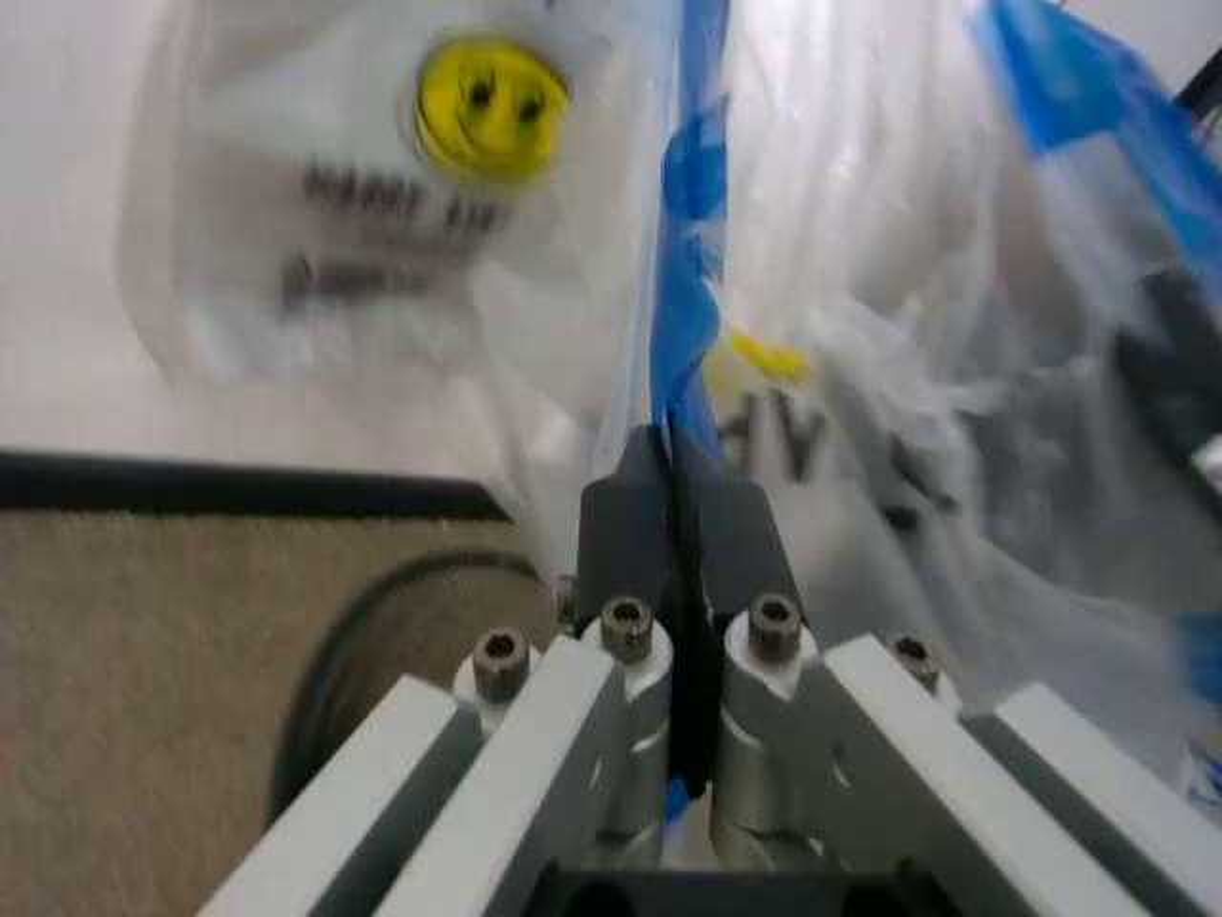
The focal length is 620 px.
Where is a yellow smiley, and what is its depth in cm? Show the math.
Pixel: (485, 113)
Edges: (418, 82), (556, 137)
Size in the image = √((556 − 418)² + (137 − 82)²) = 149 px
Physical size ≈ 9.7 cm
Distance = focal length × physical size ÷ size in the image = 620 × 9.7 ÷ 149 = 40.4 cm
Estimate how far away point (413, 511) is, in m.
0.670
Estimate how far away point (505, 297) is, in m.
0.494
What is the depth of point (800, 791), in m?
0.083
